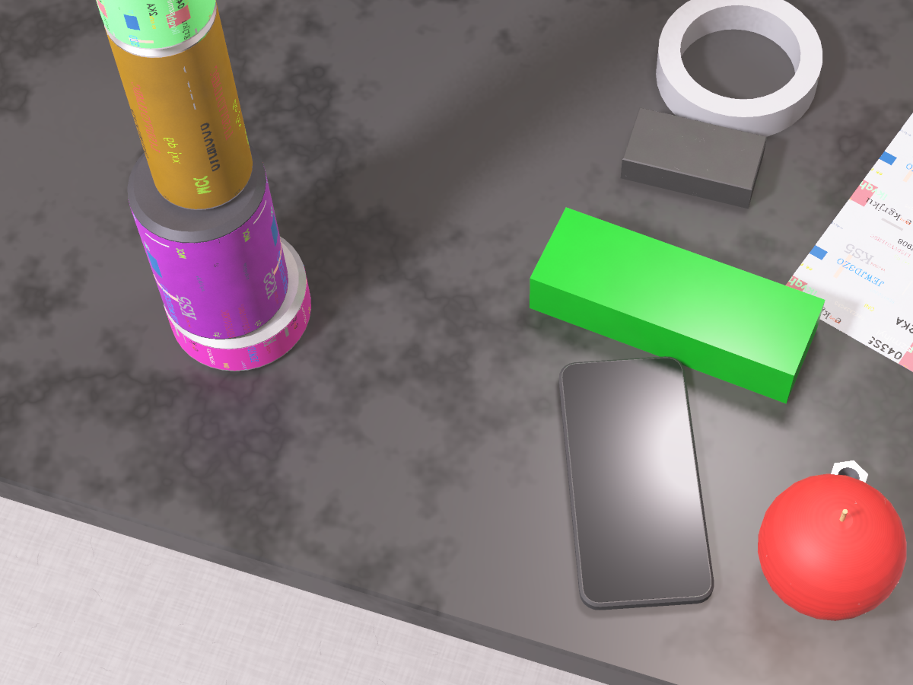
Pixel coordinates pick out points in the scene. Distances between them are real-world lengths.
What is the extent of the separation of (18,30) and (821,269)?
55.1 centimetres

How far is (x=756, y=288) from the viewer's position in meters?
1.016

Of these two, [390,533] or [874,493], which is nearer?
[874,493]

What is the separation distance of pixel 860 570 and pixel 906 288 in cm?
22.4

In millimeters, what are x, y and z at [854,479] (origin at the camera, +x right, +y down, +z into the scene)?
(210, 72, 927)

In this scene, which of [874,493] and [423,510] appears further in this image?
[423,510]

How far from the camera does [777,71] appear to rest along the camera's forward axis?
1.136m

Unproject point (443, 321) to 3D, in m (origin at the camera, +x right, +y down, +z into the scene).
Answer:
(-0.008, -0.013, 1.052)

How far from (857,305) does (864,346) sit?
0.092 feet

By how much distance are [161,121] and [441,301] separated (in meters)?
0.260

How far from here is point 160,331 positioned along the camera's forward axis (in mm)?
1055

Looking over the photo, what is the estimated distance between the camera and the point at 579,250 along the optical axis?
1.033 m

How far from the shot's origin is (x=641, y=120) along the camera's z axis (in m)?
1.094

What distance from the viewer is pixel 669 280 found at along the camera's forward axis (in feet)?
3.349

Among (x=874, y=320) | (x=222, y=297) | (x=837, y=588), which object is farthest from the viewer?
(x=874, y=320)

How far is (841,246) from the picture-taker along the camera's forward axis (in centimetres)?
106.8

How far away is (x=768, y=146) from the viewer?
110.7 centimetres
